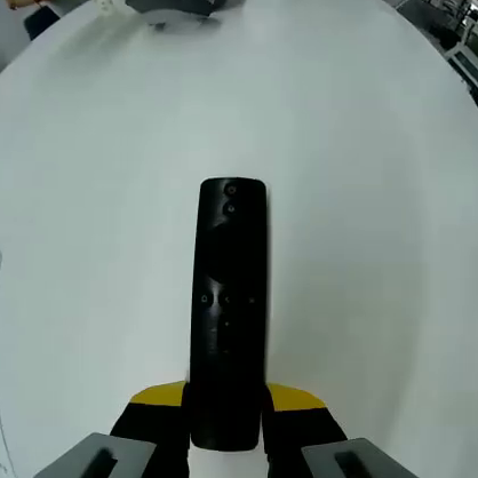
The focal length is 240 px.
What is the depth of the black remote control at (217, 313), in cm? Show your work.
Physical size ≈ 3.6 cm
Endpoints: (192, 313), (265, 315)
Apparent size = √((265 - 192)² + (315 - 313)²) = 73 px
Distance from the camera = focal length × physical size / apparent size = 240 × 3.6 / 73 = 11.8 cm
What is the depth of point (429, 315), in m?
0.12
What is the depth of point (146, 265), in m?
0.14
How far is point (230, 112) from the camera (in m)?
0.16
